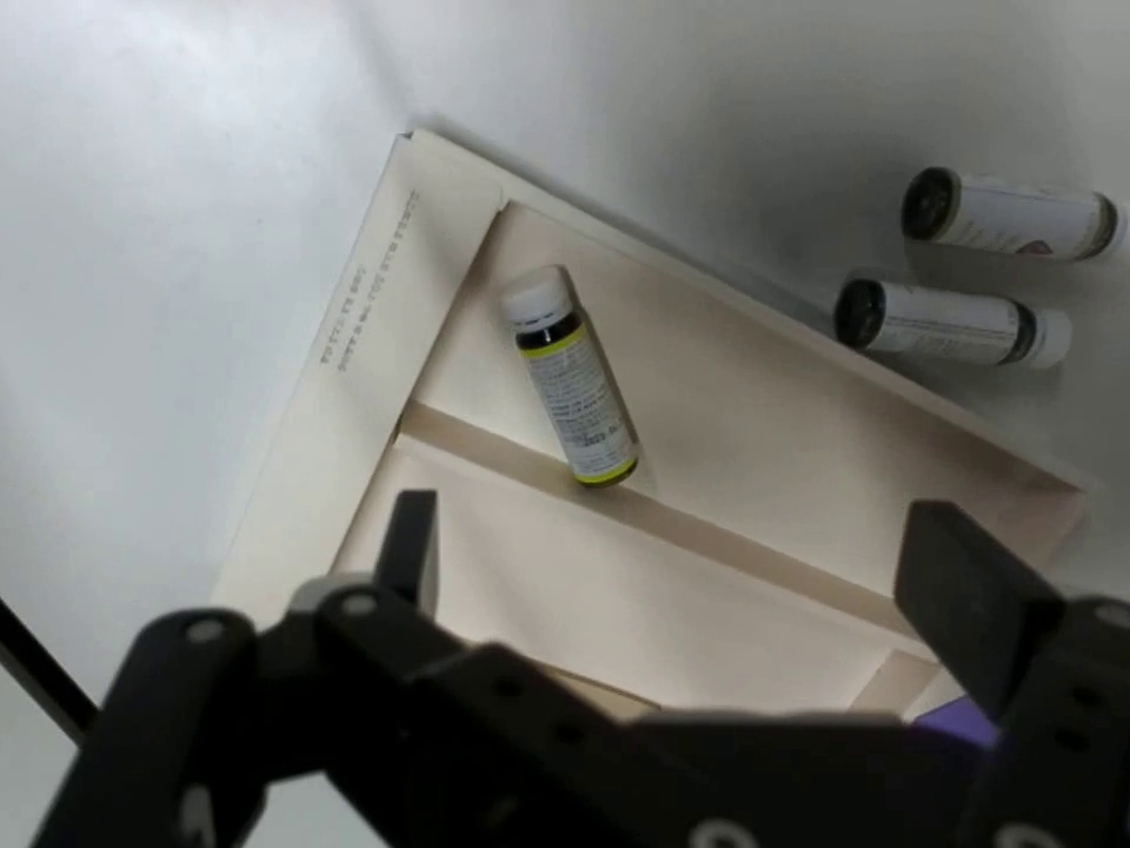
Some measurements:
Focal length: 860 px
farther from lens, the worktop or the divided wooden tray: The divided wooden tray.
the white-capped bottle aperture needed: 1.0 inches.
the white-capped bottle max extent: 3.2 inches.
